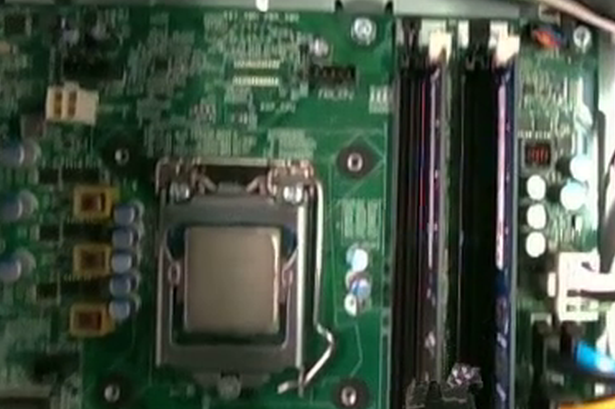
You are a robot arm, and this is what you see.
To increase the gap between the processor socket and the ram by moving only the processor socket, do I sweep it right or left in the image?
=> left
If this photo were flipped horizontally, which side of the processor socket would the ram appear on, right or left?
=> left
